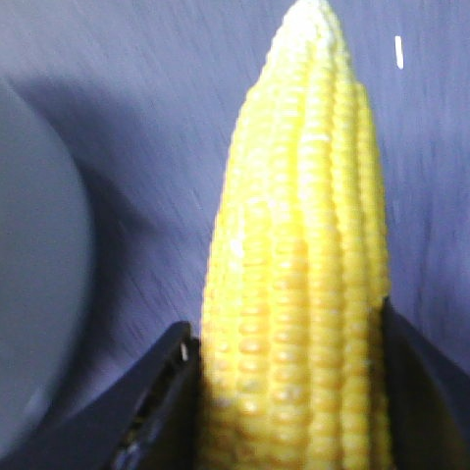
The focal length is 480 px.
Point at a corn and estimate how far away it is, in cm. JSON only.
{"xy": [293, 398], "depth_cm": 8.3}
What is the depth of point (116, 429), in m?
0.069
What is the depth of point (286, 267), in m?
0.095
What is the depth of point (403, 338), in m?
0.093
